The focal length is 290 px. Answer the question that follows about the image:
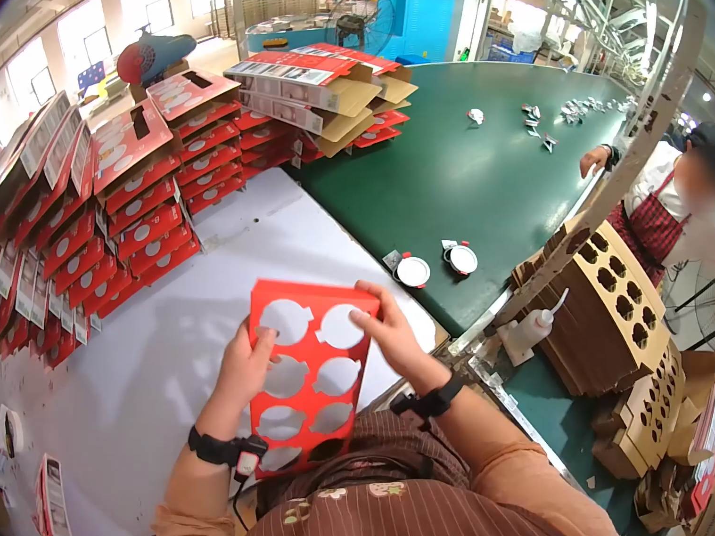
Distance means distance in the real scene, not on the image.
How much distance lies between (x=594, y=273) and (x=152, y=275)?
102.0cm

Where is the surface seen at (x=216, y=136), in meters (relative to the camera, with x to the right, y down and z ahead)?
(-0.343, -0.322, 0.594)

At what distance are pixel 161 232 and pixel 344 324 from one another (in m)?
0.467

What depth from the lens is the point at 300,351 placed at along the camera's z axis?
37.5cm

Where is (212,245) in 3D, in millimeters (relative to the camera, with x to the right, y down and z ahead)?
(-397, -66, 722)

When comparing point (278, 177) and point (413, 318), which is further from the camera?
point (278, 177)

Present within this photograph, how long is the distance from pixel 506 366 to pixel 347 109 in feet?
2.284

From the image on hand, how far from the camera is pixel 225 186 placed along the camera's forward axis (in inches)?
29.70

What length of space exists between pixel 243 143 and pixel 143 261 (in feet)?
1.311

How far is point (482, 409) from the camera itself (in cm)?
32.9

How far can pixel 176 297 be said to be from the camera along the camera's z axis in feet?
2.032

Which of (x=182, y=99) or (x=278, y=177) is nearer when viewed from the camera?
(x=182, y=99)

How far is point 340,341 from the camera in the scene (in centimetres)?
38.8

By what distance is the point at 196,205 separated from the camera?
72.7 cm

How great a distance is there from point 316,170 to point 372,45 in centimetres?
169.4

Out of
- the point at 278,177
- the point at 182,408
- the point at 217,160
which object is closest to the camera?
the point at 182,408

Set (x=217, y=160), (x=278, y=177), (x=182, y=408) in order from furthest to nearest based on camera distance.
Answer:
(x=278, y=177) > (x=217, y=160) > (x=182, y=408)

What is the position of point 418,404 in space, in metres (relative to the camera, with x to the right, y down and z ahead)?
(0.086, 0.191, 0.368)

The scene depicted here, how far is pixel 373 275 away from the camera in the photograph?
664 millimetres

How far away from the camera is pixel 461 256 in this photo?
2.210 ft

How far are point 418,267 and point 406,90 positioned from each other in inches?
22.12

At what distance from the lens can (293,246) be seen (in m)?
0.700
